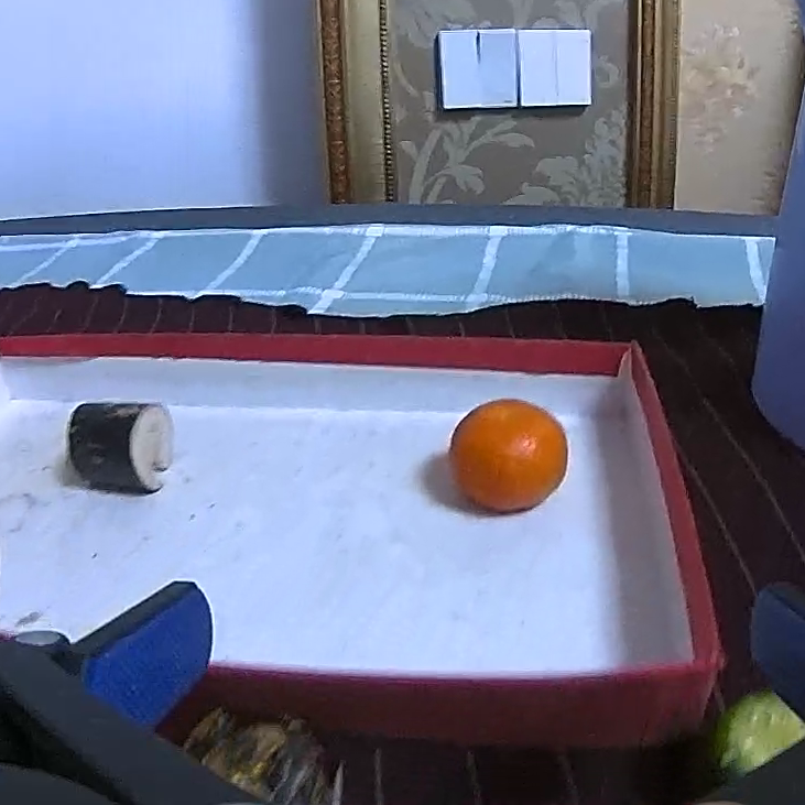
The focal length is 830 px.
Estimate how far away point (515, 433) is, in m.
0.28
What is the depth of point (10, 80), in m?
0.85
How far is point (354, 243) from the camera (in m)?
0.58
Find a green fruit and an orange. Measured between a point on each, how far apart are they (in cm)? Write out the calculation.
Green fruit: pixel (761, 727), depth ≈ 17.3 cm
Orange: pixel (510, 448), depth ≈ 28.2 cm
Gap across the image ≈ 8.1 cm
Depth gap = 28.2 − 17.3 = 10.9 cm
Total distance = √(gap across the image² + depth gap²) = √(8.1² + 10.9²) = 13.6 cm
